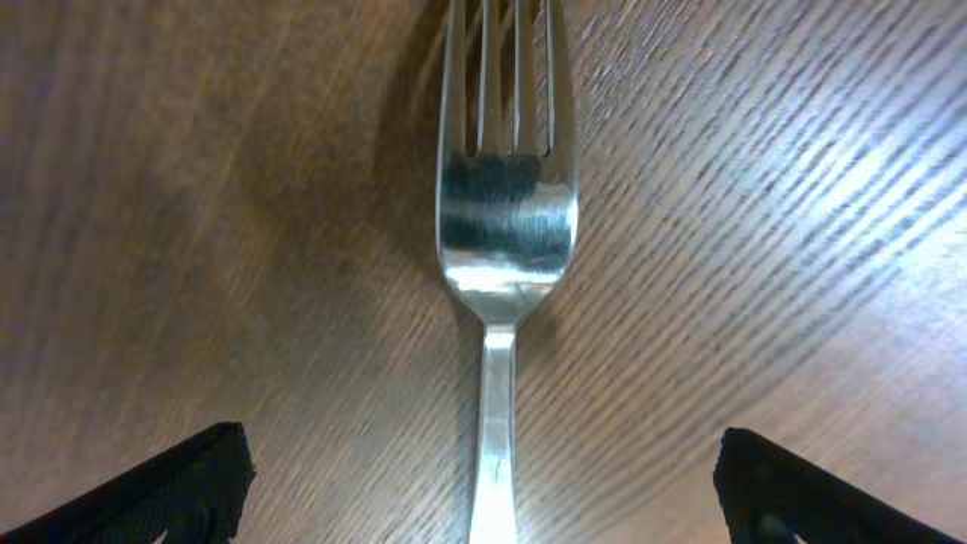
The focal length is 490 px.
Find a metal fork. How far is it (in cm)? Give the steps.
Position in the image: (505, 194)
Edge pixels: (443, 272), (564, 272)
Span in the image = 564 − 443 = 121 px
Actual span ≈ 2.4 cm
Depth = focal length × actual span ÷ span in the image = 490 × 2.4 ÷ 121 = 9.7 cm
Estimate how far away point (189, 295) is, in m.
0.113
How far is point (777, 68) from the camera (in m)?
0.098
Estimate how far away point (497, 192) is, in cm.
9.1
